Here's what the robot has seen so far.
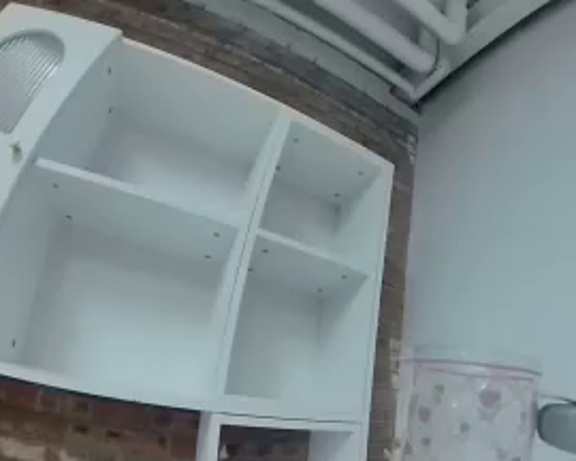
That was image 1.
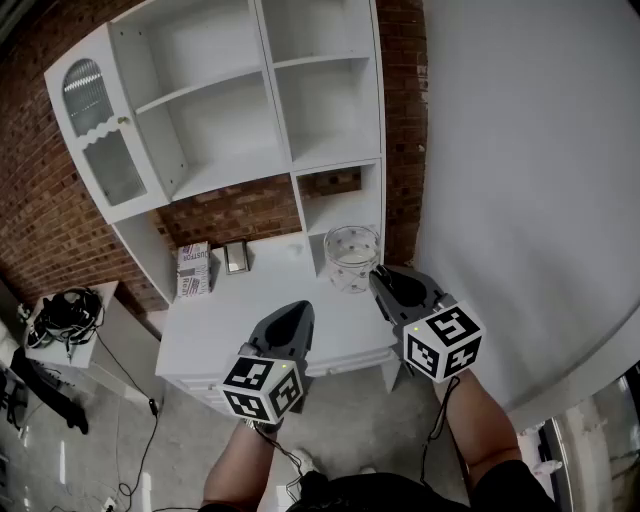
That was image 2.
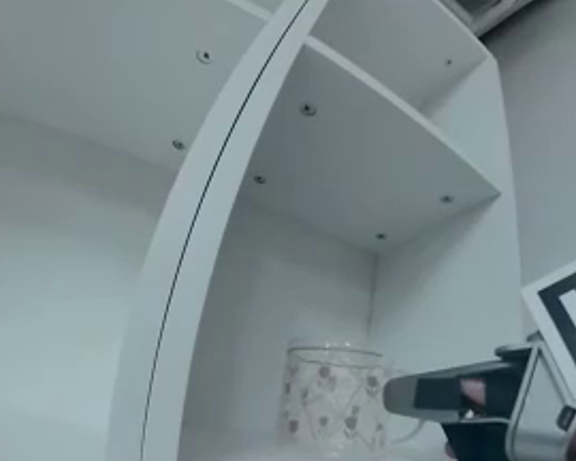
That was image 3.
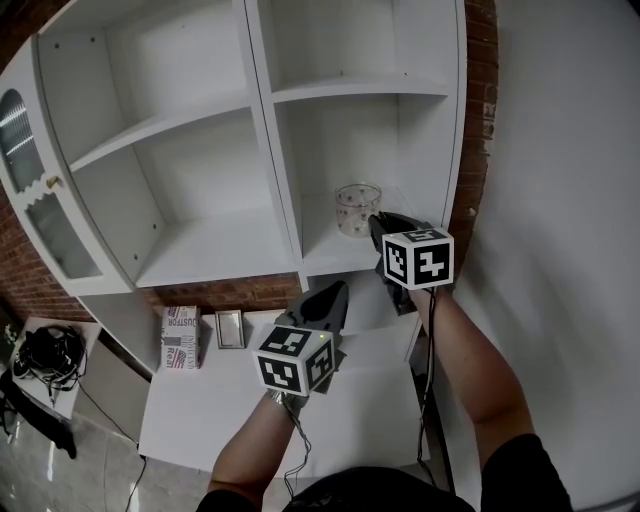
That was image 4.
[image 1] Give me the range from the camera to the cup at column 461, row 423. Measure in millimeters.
119 mm

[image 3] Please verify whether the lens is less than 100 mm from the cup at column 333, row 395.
no

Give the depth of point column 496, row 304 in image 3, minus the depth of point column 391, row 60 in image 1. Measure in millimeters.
-1068 mm

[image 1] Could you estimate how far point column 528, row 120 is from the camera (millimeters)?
879 mm

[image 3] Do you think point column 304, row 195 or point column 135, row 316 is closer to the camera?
point column 135, row 316

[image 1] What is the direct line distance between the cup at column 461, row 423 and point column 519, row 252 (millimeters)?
797 mm

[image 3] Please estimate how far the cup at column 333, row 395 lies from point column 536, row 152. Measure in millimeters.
842 mm

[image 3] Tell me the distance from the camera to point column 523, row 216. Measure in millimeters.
648 mm

